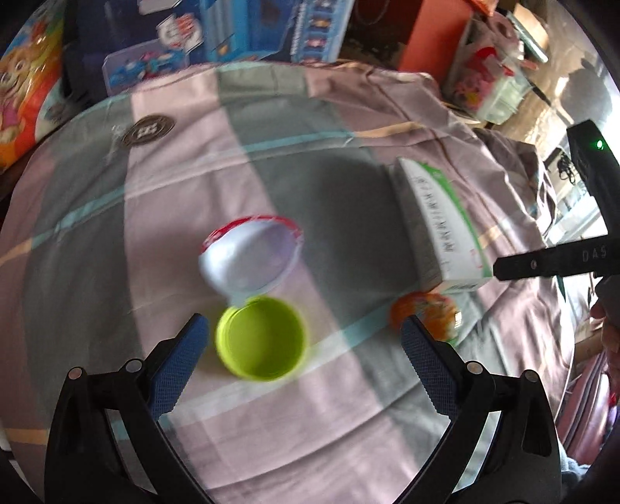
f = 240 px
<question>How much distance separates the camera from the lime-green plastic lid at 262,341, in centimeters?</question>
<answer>Looking through the camera, the lime-green plastic lid at 262,341 is about 14.4 cm away.</answer>
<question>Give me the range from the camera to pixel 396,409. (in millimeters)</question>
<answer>Along the camera's viewing axis, pixel 396,409 is 132 mm out.</answer>
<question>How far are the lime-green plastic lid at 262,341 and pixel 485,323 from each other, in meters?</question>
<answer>The distance of the lime-green plastic lid at 262,341 from pixel 485,323 is about 0.213 m.</answer>
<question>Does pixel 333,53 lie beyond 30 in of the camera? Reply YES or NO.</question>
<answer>NO</answer>
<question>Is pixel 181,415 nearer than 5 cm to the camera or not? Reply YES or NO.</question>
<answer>NO</answer>
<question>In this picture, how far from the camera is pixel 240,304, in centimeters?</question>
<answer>The range from the camera to pixel 240,304 is 13.1 cm.</answer>
